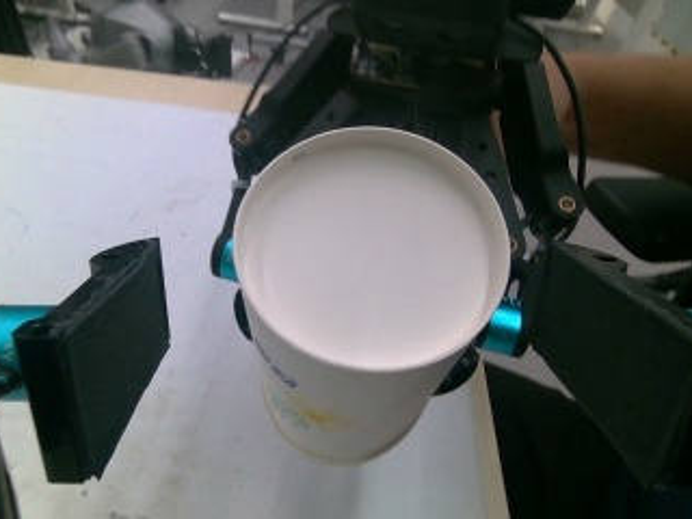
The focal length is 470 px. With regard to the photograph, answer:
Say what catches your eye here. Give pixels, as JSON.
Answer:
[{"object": "cup", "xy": [366, 282]}]

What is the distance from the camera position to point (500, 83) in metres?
0.156

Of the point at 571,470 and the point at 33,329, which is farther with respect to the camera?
the point at 571,470

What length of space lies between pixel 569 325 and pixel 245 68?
221.2cm

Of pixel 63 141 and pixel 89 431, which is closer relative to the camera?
pixel 89 431

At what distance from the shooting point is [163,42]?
5.642 feet

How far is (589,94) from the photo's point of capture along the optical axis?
0.275 m

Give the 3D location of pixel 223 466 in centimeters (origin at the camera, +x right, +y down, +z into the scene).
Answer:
(-5.8, 9.8, 21.8)

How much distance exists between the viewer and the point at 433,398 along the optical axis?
0.263 m

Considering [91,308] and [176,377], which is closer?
[91,308]

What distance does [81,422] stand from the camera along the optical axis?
0.066 m

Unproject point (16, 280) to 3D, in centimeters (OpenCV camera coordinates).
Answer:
(-20.9, 1.3, 28.0)

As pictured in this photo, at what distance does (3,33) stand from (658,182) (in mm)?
1365

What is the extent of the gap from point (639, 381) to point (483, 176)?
0.305 ft

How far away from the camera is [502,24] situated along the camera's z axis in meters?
0.135

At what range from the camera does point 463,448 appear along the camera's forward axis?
24.5cm

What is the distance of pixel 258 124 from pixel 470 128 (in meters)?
0.072

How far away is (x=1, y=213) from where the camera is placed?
322mm
